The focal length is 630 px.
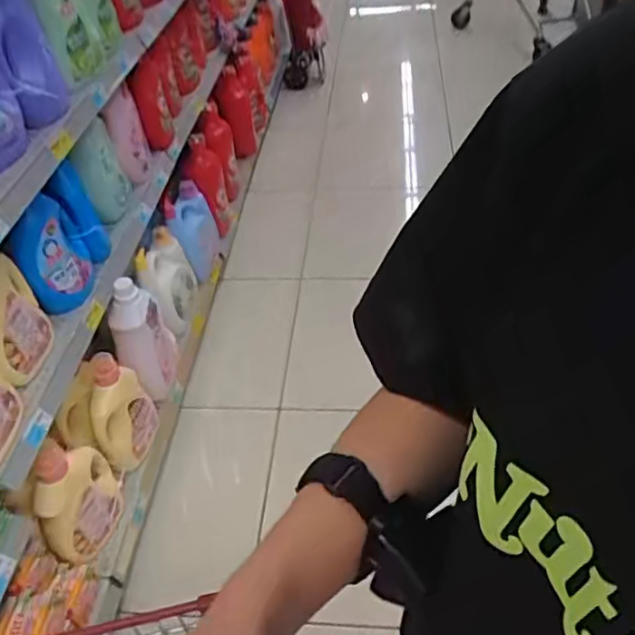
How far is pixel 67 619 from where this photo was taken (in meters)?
1.177

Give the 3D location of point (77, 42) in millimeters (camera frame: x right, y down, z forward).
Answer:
(-431, -495, 1137)

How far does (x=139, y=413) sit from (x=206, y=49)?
0.916m

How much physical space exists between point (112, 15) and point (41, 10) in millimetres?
213

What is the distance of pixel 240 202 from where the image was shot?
2.044 m

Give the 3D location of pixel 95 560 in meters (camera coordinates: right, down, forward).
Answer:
(-0.459, 0.503, 1.310)

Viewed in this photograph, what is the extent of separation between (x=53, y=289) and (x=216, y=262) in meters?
0.654

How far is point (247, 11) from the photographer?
1.788m

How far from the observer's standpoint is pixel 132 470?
4.740 feet

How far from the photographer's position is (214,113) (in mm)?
1746

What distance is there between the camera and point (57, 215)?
123.2 centimetres

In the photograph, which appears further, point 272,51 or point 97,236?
point 272,51

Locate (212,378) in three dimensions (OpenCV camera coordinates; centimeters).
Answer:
(-29.6, 17.3, 178.6)

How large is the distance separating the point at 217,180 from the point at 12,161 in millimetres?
740

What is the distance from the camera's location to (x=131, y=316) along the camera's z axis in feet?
4.779

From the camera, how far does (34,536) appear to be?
1.190m

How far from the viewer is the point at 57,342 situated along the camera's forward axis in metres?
1.272

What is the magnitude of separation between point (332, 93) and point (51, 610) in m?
2.303

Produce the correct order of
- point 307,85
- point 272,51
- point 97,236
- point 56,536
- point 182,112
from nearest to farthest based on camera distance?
point 56,536 < point 97,236 < point 182,112 < point 272,51 < point 307,85

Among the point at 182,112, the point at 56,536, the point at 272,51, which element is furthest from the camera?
the point at 272,51

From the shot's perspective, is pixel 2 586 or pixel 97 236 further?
pixel 97 236

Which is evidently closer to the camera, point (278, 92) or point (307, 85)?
point (278, 92)

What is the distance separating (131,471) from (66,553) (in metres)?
0.231
